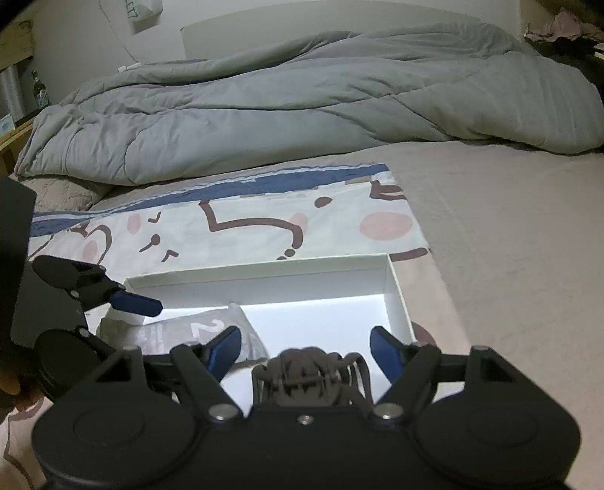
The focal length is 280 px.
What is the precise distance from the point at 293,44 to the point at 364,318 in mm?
834

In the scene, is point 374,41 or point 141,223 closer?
point 141,223

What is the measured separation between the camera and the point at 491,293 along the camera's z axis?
0.251m

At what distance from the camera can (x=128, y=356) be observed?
0.076 metres

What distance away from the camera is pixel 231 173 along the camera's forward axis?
534mm

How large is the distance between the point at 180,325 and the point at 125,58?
1.212 metres

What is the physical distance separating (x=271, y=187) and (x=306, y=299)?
8.73 inches

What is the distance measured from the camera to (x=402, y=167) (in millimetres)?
453

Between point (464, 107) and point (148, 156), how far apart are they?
0.696m

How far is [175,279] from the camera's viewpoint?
0.256 metres

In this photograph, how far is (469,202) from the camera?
14.39 inches

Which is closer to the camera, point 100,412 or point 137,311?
point 100,412

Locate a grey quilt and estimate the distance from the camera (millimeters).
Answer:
(302, 105), 501 millimeters

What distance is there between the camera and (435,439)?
43 millimetres

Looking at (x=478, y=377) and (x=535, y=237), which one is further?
(x=535, y=237)

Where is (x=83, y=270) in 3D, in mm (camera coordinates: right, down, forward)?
(-185, 7, 177)

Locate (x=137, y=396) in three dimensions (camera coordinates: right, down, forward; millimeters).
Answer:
(-42, 33, 54)

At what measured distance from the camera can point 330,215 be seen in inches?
13.73
